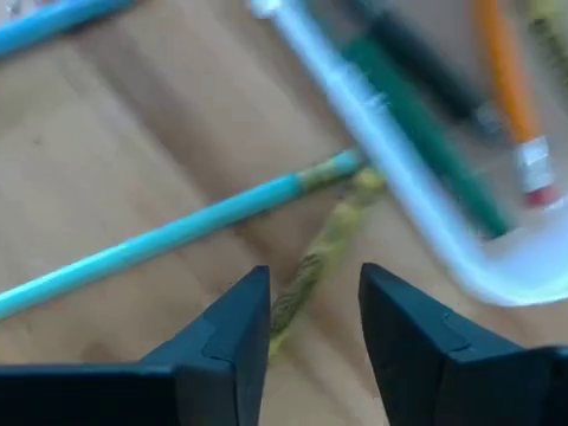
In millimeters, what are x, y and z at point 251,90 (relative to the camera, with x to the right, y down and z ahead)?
(-11, -40, 126)

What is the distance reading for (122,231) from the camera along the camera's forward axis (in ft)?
0.415

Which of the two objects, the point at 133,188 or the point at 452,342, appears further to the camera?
the point at 133,188

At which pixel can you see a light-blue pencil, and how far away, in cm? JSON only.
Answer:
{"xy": [116, 259], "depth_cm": 12.5}

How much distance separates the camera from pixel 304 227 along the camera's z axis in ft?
0.411

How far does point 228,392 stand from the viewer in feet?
0.182

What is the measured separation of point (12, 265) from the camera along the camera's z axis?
12.7cm

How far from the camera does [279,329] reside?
12.4cm

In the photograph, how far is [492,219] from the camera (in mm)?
119

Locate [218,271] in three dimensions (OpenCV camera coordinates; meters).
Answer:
(-0.022, 0.019, 0.126)

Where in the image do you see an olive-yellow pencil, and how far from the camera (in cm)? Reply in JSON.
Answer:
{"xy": [320, 257], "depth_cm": 12.5}

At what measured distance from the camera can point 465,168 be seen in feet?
0.390

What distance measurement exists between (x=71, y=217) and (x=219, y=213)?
0.051m

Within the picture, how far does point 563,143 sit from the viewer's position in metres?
0.123

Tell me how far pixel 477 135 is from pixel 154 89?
0.344ft

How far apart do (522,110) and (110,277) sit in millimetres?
141

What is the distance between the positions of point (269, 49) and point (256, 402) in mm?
103
